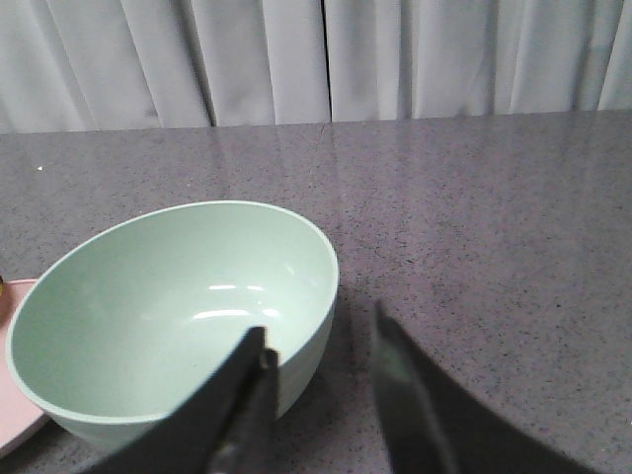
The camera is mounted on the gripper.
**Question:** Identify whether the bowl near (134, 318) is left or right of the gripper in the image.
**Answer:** left

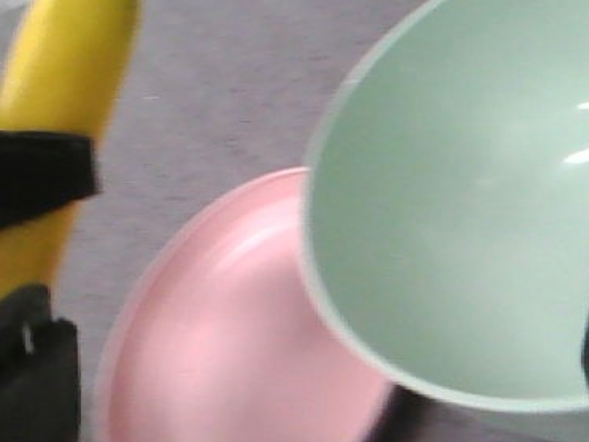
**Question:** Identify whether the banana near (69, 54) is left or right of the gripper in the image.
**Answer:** left

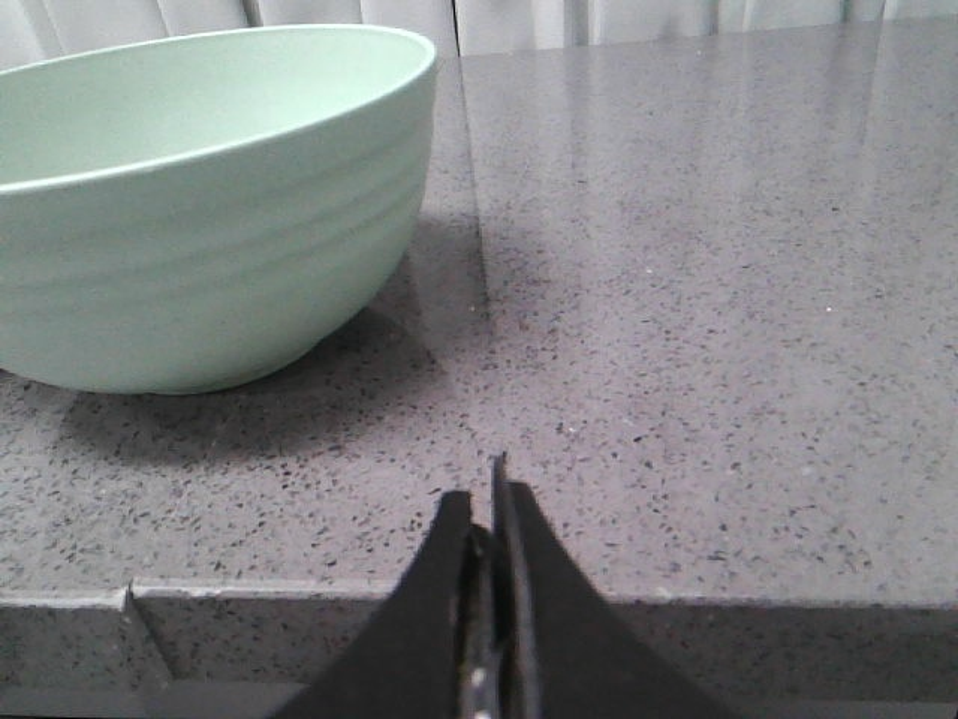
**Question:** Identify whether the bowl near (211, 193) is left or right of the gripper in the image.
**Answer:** left

